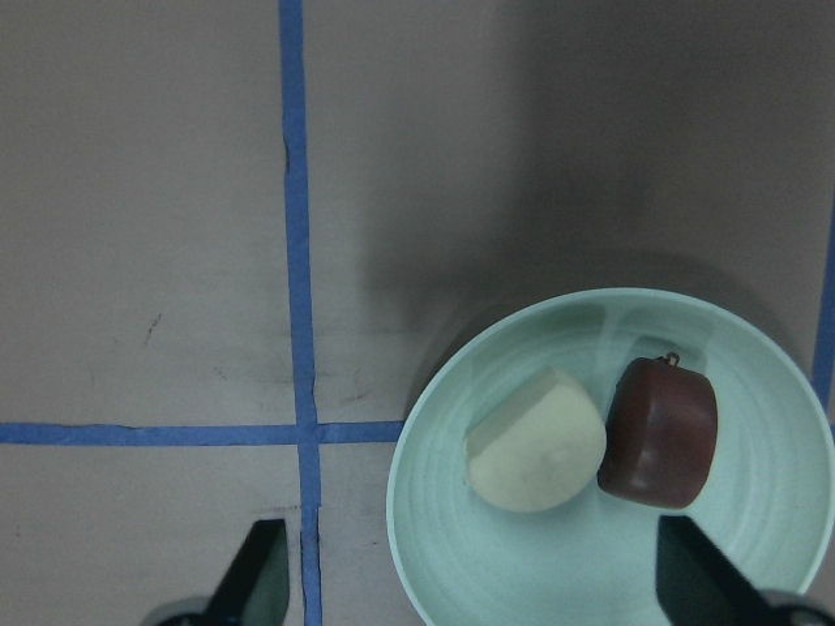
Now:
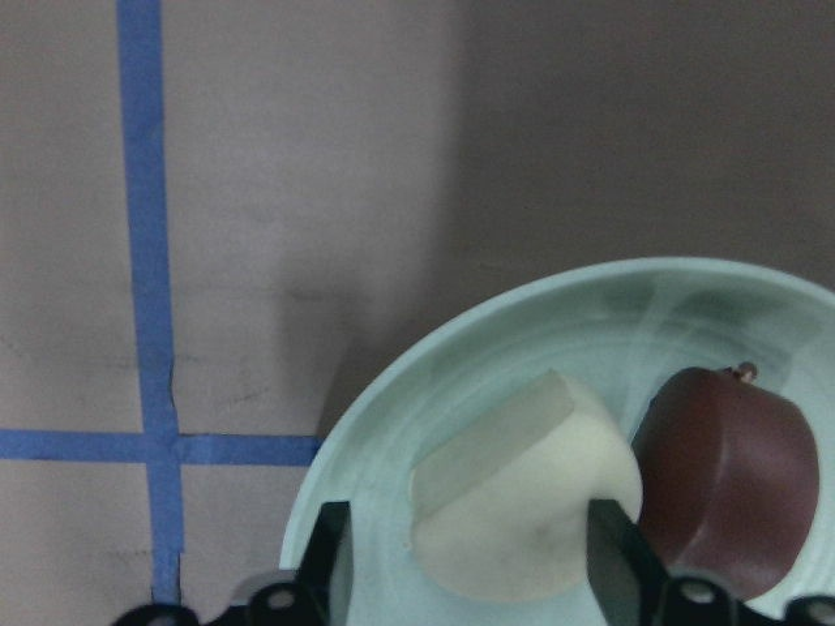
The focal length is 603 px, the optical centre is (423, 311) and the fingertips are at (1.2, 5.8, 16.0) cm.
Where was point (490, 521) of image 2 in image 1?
[514, 454]
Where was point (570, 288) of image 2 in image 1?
[551, 310]
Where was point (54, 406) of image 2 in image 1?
[243, 409]
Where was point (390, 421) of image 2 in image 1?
[449, 406]
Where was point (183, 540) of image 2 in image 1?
[320, 497]
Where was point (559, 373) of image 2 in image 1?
[551, 367]
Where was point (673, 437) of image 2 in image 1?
[628, 404]
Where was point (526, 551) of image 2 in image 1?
[537, 472]
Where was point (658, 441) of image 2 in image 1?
[620, 408]
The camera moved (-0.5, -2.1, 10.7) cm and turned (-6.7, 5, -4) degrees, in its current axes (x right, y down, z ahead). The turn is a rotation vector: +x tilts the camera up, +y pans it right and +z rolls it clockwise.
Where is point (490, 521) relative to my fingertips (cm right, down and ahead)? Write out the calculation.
In image 1: (514, 454)
Lens distortion: small
With the camera's turn undone = (514, 454) rotated by (6.7, -5, 4) degrees = (452, 384)
Disparity in y = 384 − 521 = -137 px
Pixels from centre = 384 − 311 = 73 px
Depth = (focal length × move down − pixels from centre × move ahead) / disparity = (603 × (-2.1) − 73 × 10.7) / (-137) = (-1266.3 − 781.1) / (-137) = -2047.4 / (-137) = 14.9 cm
Right of the camera = (x − centre x) × depth / focal length = (490 − 423) × 14.9 / 603 = 1.7 cm
Down from the camera = (y − centre y) × depth / focal length = (521 − 311) × 14.9 / 603 = 5.2 cm
Offset = (right, down, depth) − fingertips = (1.7, 5.2, 14.9) − (1.2, 5.8, 16.0) = (0.5, -0.6, -1.1) cm
Between the fingers? yes
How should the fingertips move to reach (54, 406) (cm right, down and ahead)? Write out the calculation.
In image 1: (243, 409)
Lens distortion: small
With the camera's turn undone = (243, 409) rotated by (6.7, -5, 4) degrees = (182, 325)
Disparity in x = 182 − 54 = 128 px
Pixels from centre = 182 − 423 = -241 px
Depth = (focal length × move right − pixels from centre × move ahead) / disparity = (603 × (-0.5) − (-241) × 10.7) / 128 = (-301.5 − (-2578.7)) / 128 = 2277.2 / 128 = 17.8 cm
Right of the camera = (x − centre x) × depth / focal length = (54 − 423) × 17.8 / 603 = -10.9 cm
Down from the camera = (y − centre y) × depth / focal length = (406 − 311) × 17.8 / 603 = 2.8 cm
Offset = (right, down, depth) − fingertips = (-10.9, 2.8, 17.8) − (1.2, 5.8, 16.0) = (-12.1, -3.0, 1.8) cm
Between the fingers? no
